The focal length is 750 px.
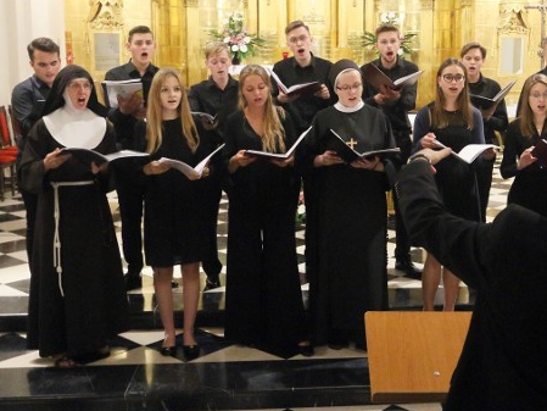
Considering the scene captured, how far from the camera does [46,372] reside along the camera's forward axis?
451 cm

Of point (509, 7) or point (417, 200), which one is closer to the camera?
point (417, 200)

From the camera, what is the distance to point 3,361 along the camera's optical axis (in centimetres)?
476

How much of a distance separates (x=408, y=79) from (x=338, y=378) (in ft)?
6.45

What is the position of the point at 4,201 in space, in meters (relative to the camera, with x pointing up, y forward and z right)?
(0.06, 9.27, -3.14)

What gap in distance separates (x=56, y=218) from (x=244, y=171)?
106 centimetres

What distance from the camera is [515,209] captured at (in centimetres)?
170

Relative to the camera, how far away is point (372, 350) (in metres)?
2.55

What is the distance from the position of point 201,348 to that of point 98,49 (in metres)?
9.44

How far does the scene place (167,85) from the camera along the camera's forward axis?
4267 mm

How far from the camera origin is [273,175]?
4412mm

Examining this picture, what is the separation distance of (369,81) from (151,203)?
1.82m

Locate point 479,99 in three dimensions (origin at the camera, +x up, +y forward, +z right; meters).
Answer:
(0.70, 4.82, 1.36)

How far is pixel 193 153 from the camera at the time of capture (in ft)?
14.2

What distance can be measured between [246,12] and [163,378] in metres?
11.1

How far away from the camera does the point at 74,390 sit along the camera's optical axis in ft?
14.0

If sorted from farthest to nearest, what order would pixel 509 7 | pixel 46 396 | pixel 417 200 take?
pixel 509 7, pixel 46 396, pixel 417 200

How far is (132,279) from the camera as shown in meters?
5.71

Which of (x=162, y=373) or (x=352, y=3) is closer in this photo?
(x=162, y=373)

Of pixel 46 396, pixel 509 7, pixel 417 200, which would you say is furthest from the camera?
pixel 509 7

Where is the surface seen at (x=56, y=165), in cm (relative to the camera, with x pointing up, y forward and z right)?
(22, 412, -114)

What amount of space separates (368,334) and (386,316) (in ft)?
0.43

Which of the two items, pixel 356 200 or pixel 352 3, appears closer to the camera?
pixel 356 200
